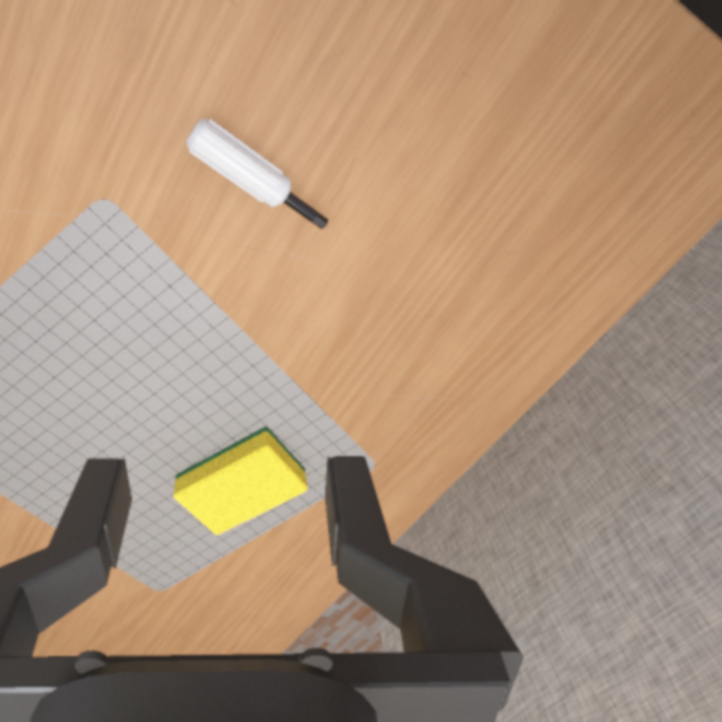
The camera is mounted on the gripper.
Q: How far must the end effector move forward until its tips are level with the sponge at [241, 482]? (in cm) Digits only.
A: 29.4
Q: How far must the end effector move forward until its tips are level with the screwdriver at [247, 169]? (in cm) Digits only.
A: 29.6
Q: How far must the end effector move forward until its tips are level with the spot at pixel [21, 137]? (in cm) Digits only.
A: 31.2
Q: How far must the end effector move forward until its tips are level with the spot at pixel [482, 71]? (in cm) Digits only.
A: 32.3
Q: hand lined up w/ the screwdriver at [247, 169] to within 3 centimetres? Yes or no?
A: yes
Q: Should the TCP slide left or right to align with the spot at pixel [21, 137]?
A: left
